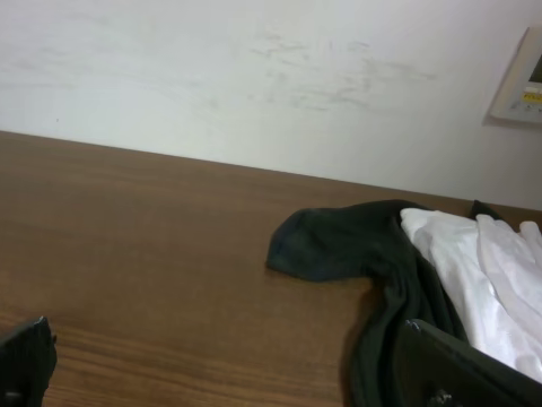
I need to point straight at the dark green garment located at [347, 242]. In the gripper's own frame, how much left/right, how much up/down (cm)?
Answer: To center the dark green garment located at [347, 242] on the tool axis, the gripper moves 14.1 cm to the right and 14.9 cm down.
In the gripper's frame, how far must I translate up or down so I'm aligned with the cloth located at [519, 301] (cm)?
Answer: The gripper's vertical error to the cloth located at [519, 301], expressed in its own frame, is 14.1 cm down.
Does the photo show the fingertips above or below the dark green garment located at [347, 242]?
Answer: In the photo, the fingertips are below the dark green garment located at [347, 242].
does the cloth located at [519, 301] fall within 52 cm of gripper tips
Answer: Yes
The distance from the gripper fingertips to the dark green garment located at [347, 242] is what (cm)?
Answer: Straight-line range from the fingertips to the dark green garment located at [347, 242]: 36.3 cm.
